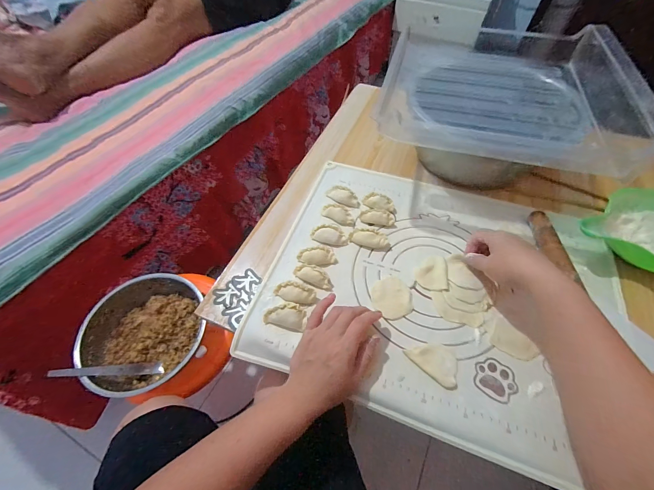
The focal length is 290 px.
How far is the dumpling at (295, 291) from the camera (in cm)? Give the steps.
Opposite edges: (274, 289), (316, 299)
Real size ≈ 6.2 cm
Size in the image = √((316 - 274)² + (299 - 289)²) = 43 px
Depth = focal length × real size / size in the image = 290 × 6.2 / 43 = 41.8 cm
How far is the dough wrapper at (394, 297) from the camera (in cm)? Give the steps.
Opposite edges: (391, 275), (391, 320)
Real size ≈ 6.4 cm
Size in the image = 320 - 275 = 45 px
Depth = focal length × real size / size in the image = 290 × 6.4 / 45 = 41.2 cm
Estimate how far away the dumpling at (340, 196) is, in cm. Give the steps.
Opposite edges: (326, 191), (359, 203)
Real size ≈ 6.3 cm
Size in the image = √((359 - 326)² + (203 - 191)²) = 35 px
Depth = focal length × real size / size in the image = 290 × 6.3 / 35 = 52.2 cm
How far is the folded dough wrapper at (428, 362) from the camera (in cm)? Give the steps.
Opposite edges: (407, 349), (455, 389)
Real size ≈ 8.0 cm
Size in the image = √((455 - 407)² + (389 - 349)²) = 62 px
Depth = focal length × real size / size in the image = 290 × 8.0 / 62 = 37.4 cm
